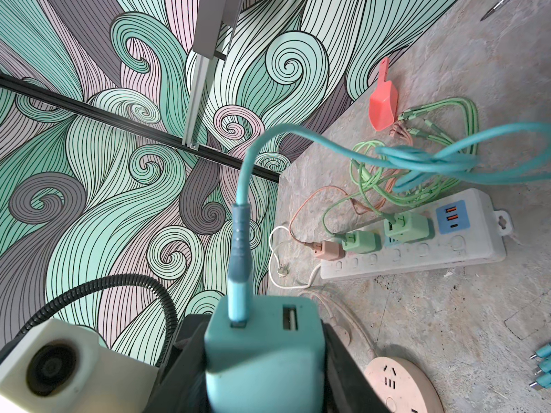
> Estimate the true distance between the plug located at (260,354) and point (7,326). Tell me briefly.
It comes to 32.6 in.
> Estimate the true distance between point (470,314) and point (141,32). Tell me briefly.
It comes to 30.7 in.
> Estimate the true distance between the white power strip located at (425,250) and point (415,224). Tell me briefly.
It comes to 1.8 in.
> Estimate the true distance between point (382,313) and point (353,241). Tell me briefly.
It comes to 4.8 in.
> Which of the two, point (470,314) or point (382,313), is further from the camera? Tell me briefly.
Point (382,313) is the farther one.
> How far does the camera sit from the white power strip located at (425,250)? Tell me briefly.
The depth is 12.5 in.
